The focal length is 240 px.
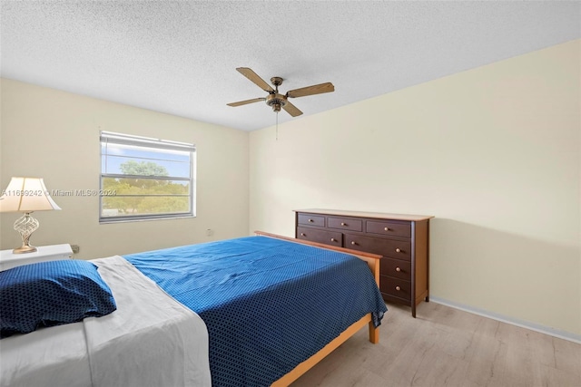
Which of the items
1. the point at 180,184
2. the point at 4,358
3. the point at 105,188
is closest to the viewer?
the point at 4,358

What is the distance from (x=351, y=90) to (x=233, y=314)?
2744 millimetres

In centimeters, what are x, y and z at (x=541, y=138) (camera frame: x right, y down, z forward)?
(219, -48, 213)

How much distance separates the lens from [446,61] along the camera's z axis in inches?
91.0

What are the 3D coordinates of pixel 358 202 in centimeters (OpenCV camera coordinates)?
(94, 13, 339)

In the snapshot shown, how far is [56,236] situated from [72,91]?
1782 millimetres

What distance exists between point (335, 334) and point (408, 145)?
2301mm

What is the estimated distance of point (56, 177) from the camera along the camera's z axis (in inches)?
117

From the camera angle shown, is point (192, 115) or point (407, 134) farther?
point (192, 115)

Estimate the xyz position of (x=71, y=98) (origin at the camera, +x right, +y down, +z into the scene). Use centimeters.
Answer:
(-273, -119, 304)

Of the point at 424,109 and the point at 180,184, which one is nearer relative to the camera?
the point at 424,109

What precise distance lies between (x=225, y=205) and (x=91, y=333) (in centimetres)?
376

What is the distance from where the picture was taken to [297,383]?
1.54m

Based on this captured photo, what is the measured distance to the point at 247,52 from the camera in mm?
2154

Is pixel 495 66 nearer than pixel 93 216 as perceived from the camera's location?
Yes

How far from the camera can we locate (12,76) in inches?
103

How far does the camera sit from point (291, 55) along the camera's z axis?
2.20m

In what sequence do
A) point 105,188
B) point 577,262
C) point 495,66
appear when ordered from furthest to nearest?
1. point 105,188
2. point 495,66
3. point 577,262

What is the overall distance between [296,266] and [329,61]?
1.88m

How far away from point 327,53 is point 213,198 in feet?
10.4

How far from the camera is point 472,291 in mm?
2467

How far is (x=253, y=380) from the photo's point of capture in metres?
1.14

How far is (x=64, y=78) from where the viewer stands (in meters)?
2.65
